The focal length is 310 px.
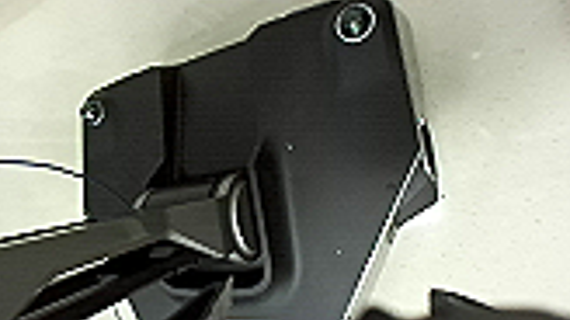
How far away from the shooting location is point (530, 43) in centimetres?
59.5

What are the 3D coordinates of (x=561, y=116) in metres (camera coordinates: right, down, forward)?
(0.513, -0.081, 0.583)

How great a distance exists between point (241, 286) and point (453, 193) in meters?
0.467

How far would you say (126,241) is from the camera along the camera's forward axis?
0.282 m

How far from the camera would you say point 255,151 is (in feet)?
1.499

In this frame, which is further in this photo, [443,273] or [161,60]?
[161,60]

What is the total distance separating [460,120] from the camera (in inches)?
25.08

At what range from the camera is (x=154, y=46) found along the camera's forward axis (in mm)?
920

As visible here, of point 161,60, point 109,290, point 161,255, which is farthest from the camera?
point 161,60

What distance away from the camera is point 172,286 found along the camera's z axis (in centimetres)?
49.2

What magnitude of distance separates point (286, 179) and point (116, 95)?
1.358ft

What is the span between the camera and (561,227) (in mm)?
588

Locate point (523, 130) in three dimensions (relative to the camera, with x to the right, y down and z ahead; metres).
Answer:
(0.457, -0.057, 0.604)

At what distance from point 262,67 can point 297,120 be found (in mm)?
105

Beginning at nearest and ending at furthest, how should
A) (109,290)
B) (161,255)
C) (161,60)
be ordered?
(109,290), (161,255), (161,60)

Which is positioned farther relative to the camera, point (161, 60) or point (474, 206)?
point (161, 60)

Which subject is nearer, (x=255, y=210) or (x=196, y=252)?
(x=196, y=252)

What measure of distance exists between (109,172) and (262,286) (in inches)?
15.62

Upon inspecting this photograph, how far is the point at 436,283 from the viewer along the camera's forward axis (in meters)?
0.648

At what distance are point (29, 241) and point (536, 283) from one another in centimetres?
78.2

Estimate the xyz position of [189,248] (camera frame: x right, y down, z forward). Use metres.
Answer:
(-0.110, 0.102, 0.362)

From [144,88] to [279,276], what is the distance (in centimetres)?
43.2

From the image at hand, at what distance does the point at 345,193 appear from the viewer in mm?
427
